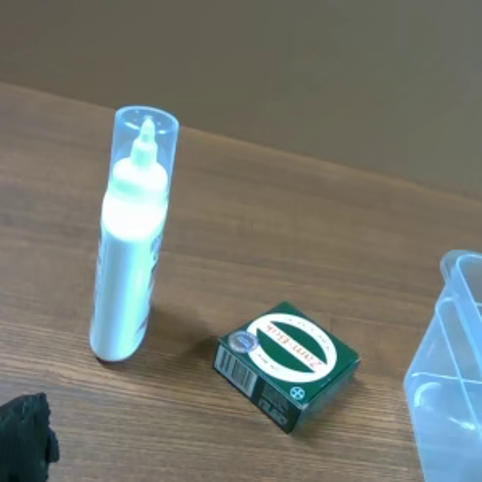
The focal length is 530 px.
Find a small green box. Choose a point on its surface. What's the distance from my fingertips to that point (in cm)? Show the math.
Where the fingertips would meet: at (300, 423), depth: about 9.5 cm
Small green box: at (289, 365), depth: about 29.8 cm
Forward = object depth - fingertip depth = 29.8 - 9.5 = 20.3 cm
Right of the fingertips: about -0.8 cm
Down from the fingertips: about 3.8 cm
Total distance = sqrt(forward^2 + right^2 + down^2) = sqrt(20.3^2 + (-0.8)^2 + 3.8^2) = 20.7 cm
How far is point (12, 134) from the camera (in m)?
0.474
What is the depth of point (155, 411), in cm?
27.7
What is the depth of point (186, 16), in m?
0.531
